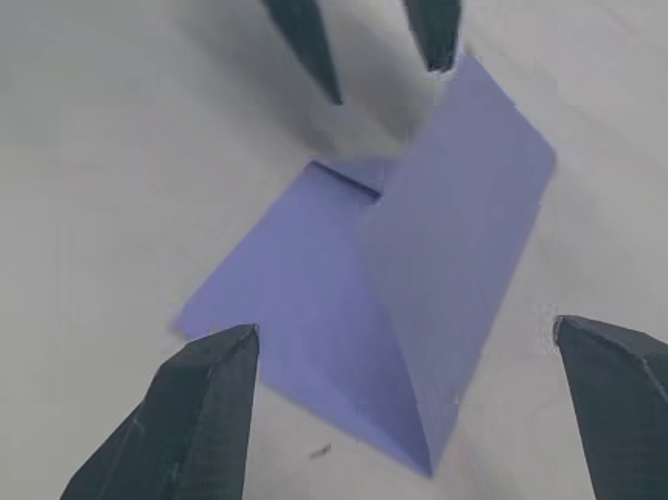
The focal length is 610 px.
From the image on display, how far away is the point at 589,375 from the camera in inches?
3.50

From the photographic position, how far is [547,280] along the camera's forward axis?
20.3cm

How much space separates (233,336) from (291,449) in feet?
0.194

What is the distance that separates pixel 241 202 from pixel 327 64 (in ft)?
0.164

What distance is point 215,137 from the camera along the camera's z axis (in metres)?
0.207

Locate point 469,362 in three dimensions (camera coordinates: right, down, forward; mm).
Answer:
(39, 32, 172)

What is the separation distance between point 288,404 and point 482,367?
58mm

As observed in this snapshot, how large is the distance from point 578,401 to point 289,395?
0.079 m

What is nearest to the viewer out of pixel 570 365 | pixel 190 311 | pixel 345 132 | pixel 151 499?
pixel 151 499

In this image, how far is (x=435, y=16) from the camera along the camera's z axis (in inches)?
7.18

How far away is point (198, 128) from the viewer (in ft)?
0.681

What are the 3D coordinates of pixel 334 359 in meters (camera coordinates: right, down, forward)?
(0.000, 0.029, 0.162)

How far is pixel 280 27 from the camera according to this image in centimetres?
18.4

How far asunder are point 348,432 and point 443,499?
2.8 centimetres

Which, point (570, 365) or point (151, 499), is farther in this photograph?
point (570, 365)

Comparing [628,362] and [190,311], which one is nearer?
[628,362]

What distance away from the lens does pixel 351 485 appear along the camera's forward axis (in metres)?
0.142

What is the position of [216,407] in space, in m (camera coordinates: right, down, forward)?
(-0.015, 0.020, 0.077)

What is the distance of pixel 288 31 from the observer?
0.184 metres

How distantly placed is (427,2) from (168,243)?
10.4 centimetres

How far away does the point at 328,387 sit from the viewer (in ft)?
0.513

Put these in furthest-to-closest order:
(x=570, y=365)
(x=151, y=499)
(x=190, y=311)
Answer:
(x=190, y=311) → (x=570, y=365) → (x=151, y=499)
